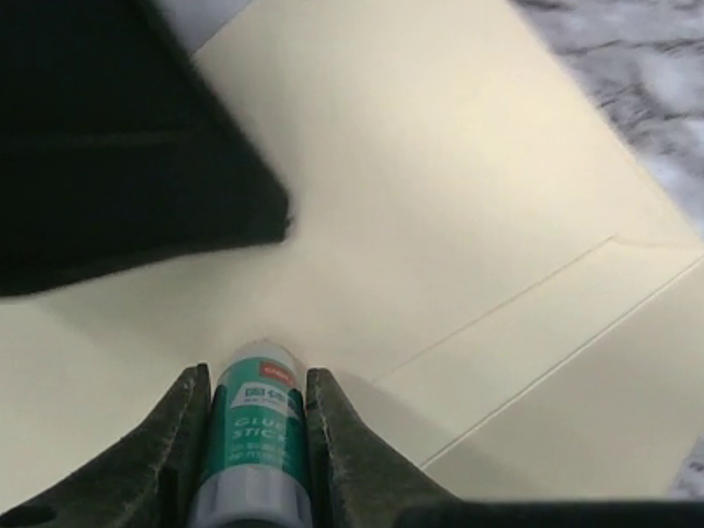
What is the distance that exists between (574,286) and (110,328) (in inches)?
4.40

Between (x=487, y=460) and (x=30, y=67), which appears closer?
(x=30, y=67)

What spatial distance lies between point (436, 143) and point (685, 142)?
5.4 cm

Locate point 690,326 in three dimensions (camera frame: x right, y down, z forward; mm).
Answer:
(77, 14, 161)

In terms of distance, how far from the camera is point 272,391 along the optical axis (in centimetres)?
13.0

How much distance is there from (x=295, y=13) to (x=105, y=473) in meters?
0.11

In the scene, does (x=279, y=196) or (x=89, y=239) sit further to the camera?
(x=279, y=196)

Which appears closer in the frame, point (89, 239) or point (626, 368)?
point (89, 239)

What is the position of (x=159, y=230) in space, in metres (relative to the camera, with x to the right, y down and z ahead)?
(-0.037, -0.006, 0.130)

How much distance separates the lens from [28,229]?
4.30 inches

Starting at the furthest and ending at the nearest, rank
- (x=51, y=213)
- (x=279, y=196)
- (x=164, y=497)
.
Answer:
(x=279, y=196) → (x=51, y=213) → (x=164, y=497)

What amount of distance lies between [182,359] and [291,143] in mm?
59

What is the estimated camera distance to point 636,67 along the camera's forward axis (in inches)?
6.17

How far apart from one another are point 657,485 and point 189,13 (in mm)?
156

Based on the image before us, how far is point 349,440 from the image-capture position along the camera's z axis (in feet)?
0.33

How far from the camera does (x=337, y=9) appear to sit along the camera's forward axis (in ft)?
0.52

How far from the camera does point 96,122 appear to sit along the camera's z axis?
113 mm

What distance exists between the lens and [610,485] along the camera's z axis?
0.539ft

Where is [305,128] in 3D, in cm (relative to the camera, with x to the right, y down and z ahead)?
(-1.1, -3.2, 16.1)

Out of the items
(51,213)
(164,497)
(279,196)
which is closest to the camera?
(164,497)

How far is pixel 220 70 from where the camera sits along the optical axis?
160 mm

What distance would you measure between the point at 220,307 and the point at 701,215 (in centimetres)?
11.2

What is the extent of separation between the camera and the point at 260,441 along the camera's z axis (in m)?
0.11
